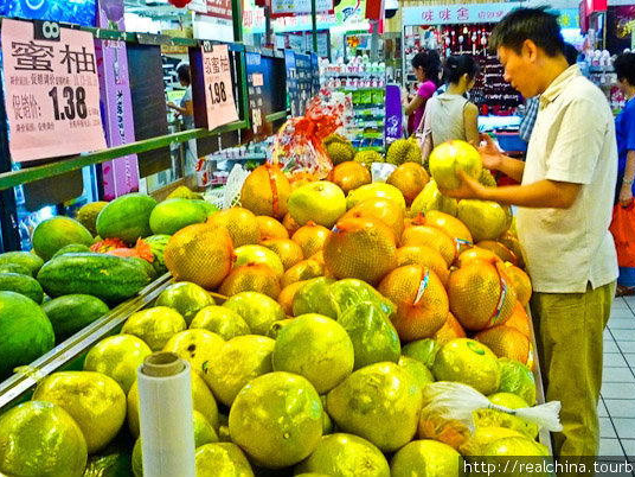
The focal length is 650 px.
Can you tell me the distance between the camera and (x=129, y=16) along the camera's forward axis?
437 inches

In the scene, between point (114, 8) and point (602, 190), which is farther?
point (114, 8)

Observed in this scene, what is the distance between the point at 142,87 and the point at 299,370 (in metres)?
1.25

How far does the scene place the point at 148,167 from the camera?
2.18 meters

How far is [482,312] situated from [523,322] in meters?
0.25

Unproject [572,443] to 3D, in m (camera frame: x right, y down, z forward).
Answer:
(0.99, 0.79, 2.47)

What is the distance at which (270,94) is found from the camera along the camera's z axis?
3.69 m

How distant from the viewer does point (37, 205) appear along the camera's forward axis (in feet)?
5.08

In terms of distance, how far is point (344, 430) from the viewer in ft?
4.24

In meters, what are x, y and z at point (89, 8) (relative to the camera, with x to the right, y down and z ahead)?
(-1.66, -1.67, 4.75)

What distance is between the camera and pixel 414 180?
302 centimetres

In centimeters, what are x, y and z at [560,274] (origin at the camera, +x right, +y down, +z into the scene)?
(92, 14, 243)

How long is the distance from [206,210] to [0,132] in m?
1.76

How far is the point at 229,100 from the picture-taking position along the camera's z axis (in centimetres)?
278

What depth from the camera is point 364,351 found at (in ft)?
4.63

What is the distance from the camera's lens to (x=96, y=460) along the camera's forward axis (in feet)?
3.91

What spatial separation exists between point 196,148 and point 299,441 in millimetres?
1652

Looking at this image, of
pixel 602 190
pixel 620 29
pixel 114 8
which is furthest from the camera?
pixel 620 29

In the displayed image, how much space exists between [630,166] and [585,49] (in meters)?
3.25

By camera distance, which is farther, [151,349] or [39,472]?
[151,349]

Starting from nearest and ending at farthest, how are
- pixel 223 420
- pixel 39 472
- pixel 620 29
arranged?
pixel 39 472 < pixel 223 420 < pixel 620 29

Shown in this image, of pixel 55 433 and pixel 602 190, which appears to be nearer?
pixel 55 433

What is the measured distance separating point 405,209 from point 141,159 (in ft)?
3.98
